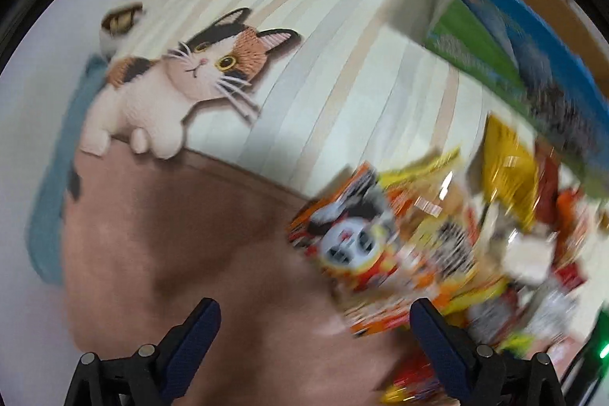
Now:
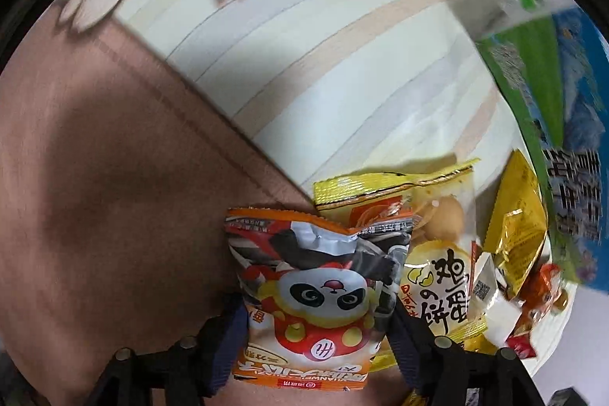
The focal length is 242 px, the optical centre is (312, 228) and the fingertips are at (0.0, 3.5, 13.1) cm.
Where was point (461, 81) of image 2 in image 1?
[420, 86]
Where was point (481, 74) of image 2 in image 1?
[436, 68]
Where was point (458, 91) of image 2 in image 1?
[420, 95]
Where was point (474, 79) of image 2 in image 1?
[431, 75]
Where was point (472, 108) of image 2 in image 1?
[437, 102]
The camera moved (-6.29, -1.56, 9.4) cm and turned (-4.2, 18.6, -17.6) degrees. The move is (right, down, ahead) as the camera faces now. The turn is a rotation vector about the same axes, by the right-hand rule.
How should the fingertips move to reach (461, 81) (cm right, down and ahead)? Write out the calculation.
In image 1: (420, 86)
Lens distortion: too large to triangulate
Depth ~ 11.1 cm
Right of the camera ~ 9.5 cm
Down from the camera ~ -9.4 cm
From the fingertips = (right, down, depth) - fingertips = (9.5, -9.4, 11.1) - (0.0, 3.5, 13.1) = (9.5, -12.9, -2.0) cm
Between the fingers? no
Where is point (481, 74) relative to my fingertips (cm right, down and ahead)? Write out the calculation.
In image 1: (436, 68)
Lens distortion: too large to triangulate
Depth ~ 11.6 cm
Right of the camera ~ 12.3 cm
Down from the camera ~ -11.2 cm
From the fingertips = (right, down, depth) - fingertips = (12.3, -11.2, 11.6) - (0.0, 3.5, 13.1) = (12.3, -14.7, -1.5) cm
Between the fingers? no
